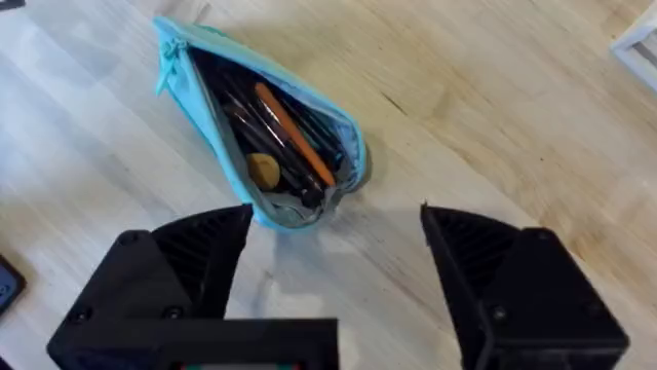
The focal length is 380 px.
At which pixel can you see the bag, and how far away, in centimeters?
(344,139), 31.9 centimeters

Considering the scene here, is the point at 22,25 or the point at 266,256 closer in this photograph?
the point at 266,256

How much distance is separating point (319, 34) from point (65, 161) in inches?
11.58

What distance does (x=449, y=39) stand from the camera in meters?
0.381

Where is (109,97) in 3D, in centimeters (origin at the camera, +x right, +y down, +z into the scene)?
(-23.3, -8.6, 39.1)

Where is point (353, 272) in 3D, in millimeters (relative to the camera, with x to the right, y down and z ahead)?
(20, 92, 368)

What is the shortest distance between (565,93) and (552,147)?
0.056 metres

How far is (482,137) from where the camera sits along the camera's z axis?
37.2 centimetres

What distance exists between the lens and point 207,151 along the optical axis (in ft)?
1.256

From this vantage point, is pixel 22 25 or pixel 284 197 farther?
pixel 22 25

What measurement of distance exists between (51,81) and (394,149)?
365mm

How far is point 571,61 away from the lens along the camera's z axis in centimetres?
37.5

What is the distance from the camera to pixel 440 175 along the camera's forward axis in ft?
1.219

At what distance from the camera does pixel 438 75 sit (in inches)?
14.91

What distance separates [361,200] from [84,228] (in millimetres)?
283

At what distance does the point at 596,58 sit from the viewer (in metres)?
0.374

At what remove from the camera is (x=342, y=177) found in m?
0.342

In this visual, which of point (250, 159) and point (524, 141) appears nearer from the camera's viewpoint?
point (250, 159)
